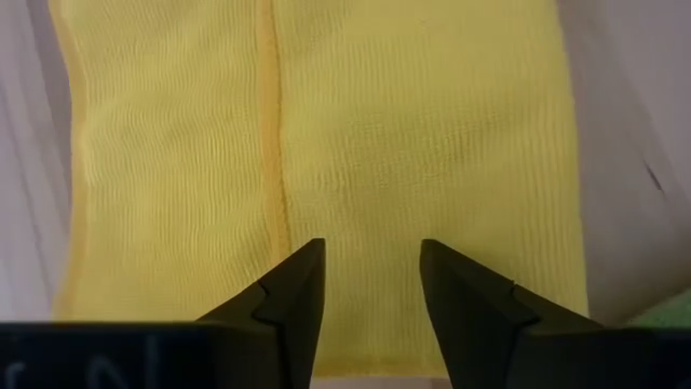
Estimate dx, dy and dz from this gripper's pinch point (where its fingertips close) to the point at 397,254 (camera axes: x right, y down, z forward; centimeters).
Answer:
(0.6, 0.0, 0.6)

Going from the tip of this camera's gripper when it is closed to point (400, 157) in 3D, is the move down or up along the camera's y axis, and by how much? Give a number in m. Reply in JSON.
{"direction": "up", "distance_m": 0.033}

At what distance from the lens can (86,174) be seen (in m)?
0.147

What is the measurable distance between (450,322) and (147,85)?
0.475 ft

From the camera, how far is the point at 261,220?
4.98 inches

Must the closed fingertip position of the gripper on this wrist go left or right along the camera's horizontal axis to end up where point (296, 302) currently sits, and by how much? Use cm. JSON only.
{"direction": "left", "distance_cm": 2.0}

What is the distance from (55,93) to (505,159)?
0.641 feet

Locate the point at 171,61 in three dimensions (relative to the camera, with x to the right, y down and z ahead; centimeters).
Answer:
(-7.2, -5.6, 14.1)

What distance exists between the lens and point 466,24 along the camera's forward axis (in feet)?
0.368

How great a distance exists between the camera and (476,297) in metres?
0.071

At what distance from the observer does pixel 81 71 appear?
153 millimetres

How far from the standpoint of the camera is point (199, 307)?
131 millimetres

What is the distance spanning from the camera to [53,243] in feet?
0.500

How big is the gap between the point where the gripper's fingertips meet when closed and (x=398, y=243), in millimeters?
10

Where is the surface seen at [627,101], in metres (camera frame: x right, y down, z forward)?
(0.086, -0.030, 0.106)

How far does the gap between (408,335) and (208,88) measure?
0.384 ft

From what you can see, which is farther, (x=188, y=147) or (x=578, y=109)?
(x=188, y=147)

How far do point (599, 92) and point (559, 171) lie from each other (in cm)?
3.1

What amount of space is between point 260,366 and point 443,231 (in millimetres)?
78

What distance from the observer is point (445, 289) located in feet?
0.282

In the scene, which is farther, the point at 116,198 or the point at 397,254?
the point at 116,198

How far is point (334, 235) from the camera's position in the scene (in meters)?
0.119

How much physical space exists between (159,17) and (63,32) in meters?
0.050

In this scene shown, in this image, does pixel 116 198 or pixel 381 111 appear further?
pixel 116 198

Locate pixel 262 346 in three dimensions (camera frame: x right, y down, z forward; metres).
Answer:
(-0.012, 0.021, 0.049)
